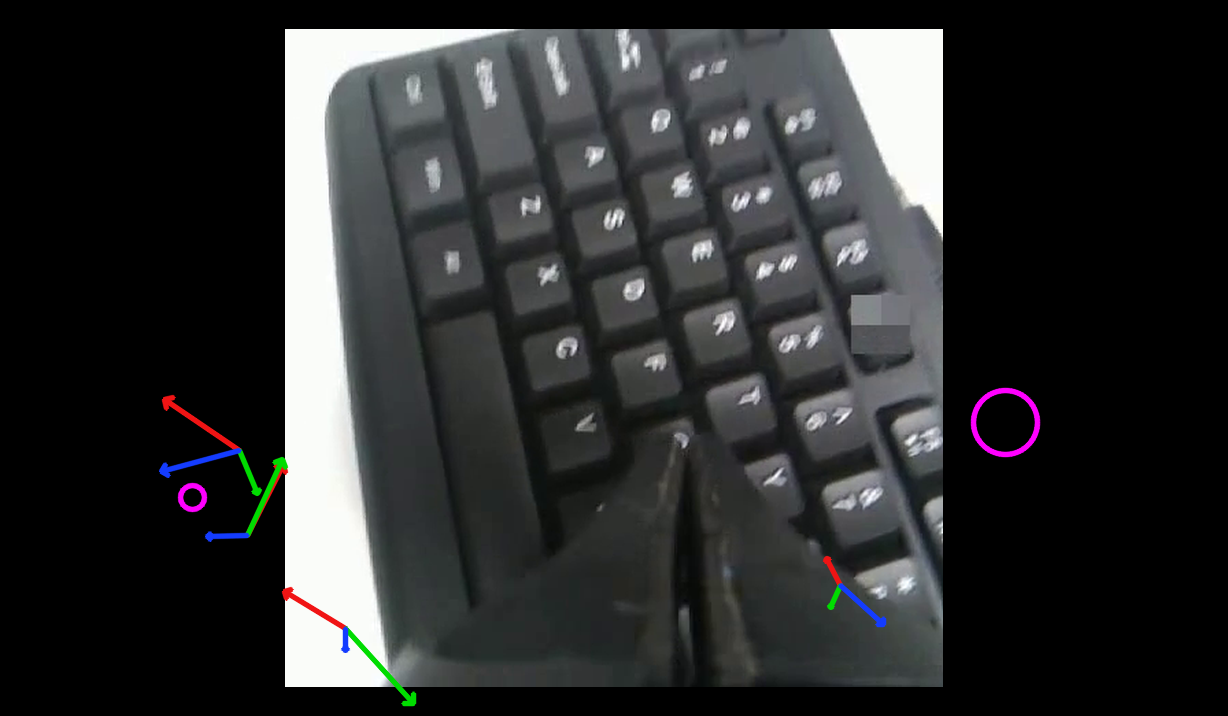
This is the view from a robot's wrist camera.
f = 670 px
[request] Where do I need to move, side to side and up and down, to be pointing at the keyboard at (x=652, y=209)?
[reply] left 0.7 centimetres, up 4.3 centimetres
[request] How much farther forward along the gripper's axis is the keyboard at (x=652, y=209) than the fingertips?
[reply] 6.7 centimetres
